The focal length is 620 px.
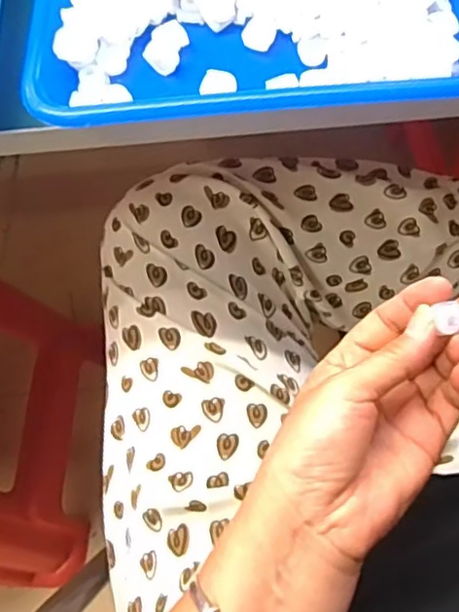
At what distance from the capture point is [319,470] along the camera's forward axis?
27.3 centimetres

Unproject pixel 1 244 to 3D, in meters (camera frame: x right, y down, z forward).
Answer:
(-0.430, -0.123, 1.249)

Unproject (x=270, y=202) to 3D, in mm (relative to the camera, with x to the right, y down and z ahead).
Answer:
(34, -83, 489)

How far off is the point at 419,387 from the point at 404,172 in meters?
0.259

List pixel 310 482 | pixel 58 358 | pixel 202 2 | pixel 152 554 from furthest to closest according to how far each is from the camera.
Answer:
pixel 58 358 > pixel 152 554 > pixel 202 2 > pixel 310 482

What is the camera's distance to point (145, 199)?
49.9 cm

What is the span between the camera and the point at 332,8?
1.107ft

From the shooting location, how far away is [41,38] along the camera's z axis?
342 mm

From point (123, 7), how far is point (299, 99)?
0.406ft

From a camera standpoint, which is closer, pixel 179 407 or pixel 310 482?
pixel 310 482

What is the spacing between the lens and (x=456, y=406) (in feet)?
1.013

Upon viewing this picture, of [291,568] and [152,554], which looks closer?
[291,568]

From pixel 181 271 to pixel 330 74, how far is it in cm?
20.2

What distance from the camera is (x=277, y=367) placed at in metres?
0.482

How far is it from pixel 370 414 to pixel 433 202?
27.3 cm

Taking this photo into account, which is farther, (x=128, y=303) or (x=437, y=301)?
(x=128, y=303)

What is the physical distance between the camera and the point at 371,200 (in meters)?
0.499

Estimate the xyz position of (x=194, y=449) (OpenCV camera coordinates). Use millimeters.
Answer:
(-22, 100, 459)

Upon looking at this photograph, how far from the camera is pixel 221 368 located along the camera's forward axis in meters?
0.466

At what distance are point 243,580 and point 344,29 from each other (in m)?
0.282

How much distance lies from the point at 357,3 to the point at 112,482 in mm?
378

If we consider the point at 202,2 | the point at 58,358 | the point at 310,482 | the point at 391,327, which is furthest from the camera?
the point at 58,358

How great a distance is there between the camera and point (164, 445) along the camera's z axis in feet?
1.526
